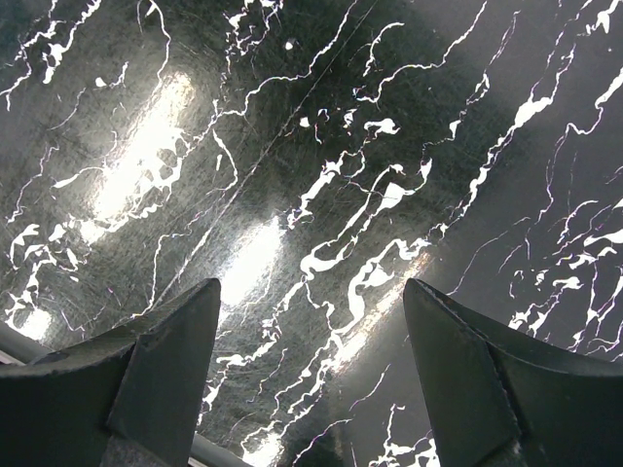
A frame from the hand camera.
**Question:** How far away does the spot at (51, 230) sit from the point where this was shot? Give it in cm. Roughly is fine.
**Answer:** 27

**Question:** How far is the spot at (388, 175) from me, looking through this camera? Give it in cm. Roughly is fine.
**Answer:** 27

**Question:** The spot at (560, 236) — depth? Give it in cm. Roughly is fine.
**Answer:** 28

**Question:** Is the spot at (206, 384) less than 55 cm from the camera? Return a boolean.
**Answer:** true

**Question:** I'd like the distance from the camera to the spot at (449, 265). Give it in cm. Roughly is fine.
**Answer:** 29

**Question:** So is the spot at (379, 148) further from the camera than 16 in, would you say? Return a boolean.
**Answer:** false

